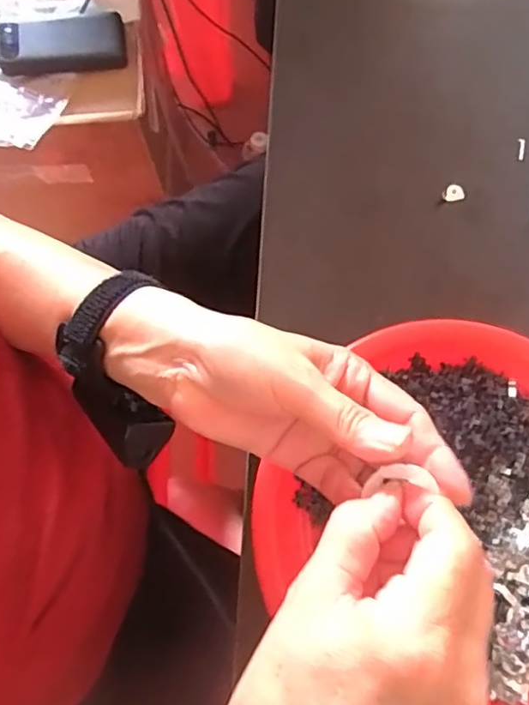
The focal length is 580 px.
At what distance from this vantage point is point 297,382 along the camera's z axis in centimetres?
25.3

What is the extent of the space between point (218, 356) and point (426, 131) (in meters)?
0.27

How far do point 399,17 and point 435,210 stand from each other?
178mm

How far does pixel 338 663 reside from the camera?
0.18 m

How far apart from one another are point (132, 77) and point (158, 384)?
578 millimetres

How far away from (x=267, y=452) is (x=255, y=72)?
1040mm

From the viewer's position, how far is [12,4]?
0.74 meters

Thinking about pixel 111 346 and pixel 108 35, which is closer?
pixel 111 346

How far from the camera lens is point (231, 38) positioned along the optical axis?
1068mm

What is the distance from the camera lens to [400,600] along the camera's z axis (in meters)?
0.19

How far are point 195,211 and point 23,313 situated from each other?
7.21 inches

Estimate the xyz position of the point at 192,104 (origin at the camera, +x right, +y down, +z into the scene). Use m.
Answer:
(-0.147, -0.508, 1.159)

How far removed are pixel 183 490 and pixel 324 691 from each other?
2.206 ft

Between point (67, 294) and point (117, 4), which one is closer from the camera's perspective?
point (67, 294)

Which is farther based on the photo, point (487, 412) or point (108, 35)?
point (108, 35)

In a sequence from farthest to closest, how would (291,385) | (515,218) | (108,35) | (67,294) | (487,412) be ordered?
(108,35)
(515,218)
(487,412)
(67,294)
(291,385)

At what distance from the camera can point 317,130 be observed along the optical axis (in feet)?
1.43

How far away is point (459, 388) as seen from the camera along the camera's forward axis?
35.4 centimetres

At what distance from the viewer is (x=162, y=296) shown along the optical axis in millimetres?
301

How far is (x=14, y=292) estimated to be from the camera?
33.0 centimetres

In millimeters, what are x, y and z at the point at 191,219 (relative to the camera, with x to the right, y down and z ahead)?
(-59, -108, 467)

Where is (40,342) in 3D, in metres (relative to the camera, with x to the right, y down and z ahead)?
(-0.126, -0.006, 0.334)

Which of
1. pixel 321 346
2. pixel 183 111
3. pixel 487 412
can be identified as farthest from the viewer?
pixel 183 111
